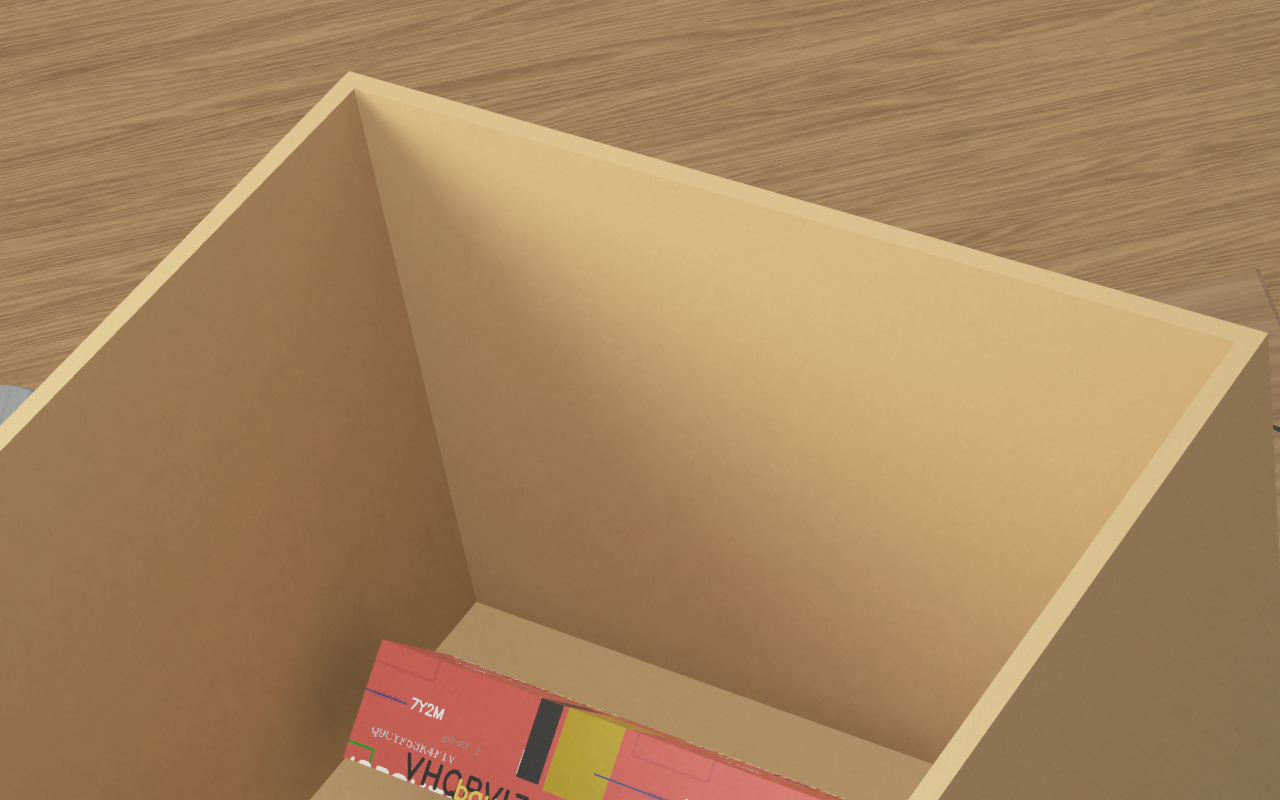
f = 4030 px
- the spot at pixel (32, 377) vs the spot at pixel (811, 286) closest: the spot at pixel (811, 286)
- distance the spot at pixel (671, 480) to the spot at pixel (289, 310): 0.13 metres
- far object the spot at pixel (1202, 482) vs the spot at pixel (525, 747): the spot at pixel (525, 747)
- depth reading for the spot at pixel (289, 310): 1.20 metres
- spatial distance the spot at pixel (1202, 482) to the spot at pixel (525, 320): 0.26 metres
